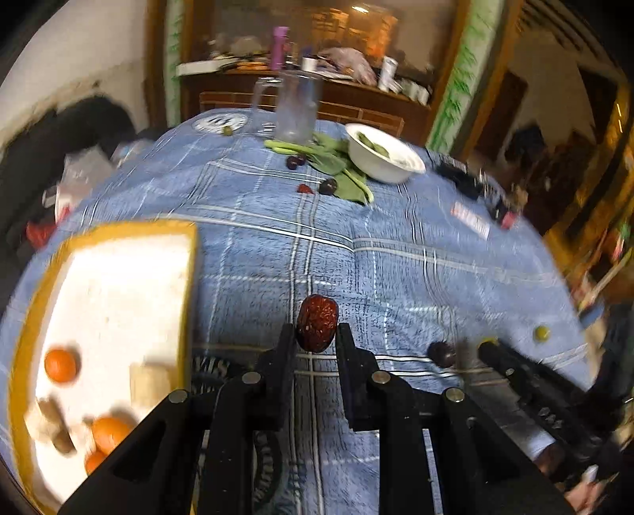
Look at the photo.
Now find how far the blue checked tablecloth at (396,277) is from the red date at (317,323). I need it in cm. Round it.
16
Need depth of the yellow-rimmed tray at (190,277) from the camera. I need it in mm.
164
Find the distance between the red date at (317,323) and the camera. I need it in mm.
115
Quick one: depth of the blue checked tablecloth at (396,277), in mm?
250
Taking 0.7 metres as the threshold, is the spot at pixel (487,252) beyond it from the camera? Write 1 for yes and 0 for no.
0
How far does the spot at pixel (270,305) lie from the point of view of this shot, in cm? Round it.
20
